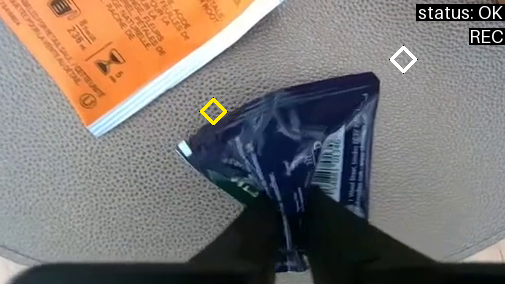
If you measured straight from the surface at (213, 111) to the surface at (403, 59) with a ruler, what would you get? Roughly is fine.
61 millimeters
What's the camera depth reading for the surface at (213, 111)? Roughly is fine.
96 millimeters
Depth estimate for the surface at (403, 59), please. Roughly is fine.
97 millimeters
